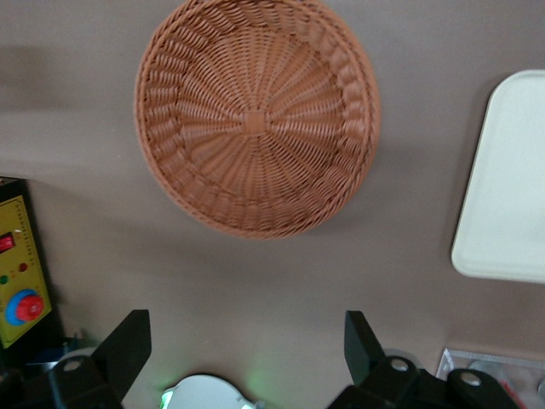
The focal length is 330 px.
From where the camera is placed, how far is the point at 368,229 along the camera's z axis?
47.0cm

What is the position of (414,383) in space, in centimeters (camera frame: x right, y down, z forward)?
(4.1, 5.1, 9.6)

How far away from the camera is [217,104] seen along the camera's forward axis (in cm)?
42.4

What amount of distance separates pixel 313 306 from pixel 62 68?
1.666ft

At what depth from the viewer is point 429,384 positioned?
0.101 metres

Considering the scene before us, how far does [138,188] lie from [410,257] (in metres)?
0.419

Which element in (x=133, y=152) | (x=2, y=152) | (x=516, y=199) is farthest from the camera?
(x=2, y=152)

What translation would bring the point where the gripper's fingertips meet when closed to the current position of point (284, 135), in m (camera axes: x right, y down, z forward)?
(0.025, -0.147, 0.263)

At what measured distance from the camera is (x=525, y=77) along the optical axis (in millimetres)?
370

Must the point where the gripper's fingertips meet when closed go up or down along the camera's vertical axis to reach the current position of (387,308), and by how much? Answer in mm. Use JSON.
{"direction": "down", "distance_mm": 104}

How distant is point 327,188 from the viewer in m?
0.422

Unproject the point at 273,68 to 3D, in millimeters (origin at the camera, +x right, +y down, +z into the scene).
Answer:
(-1, -170, 398)

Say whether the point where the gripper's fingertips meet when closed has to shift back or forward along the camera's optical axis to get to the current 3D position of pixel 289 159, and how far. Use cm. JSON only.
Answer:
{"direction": "forward", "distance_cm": 27.5}

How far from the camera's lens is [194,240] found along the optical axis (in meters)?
0.525

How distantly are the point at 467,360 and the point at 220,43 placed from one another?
59.3 centimetres

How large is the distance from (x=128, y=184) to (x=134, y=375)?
42.6 cm

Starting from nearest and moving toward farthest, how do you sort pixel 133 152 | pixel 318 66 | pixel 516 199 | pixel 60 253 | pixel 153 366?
pixel 318 66 < pixel 516 199 < pixel 133 152 < pixel 60 253 < pixel 153 366

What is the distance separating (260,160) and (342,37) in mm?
178

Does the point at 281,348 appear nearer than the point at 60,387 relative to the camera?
No

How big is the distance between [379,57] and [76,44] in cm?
39.4

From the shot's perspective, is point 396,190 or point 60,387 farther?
point 396,190

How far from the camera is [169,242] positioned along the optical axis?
534 millimetres

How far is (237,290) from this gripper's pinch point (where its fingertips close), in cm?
39.7

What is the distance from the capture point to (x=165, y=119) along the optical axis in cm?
43.0

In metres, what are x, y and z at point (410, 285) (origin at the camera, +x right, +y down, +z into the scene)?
(0.203, 0.114, 0.494)

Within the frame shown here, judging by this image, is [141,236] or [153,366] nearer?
[141,236]

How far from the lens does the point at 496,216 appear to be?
0.434 metres
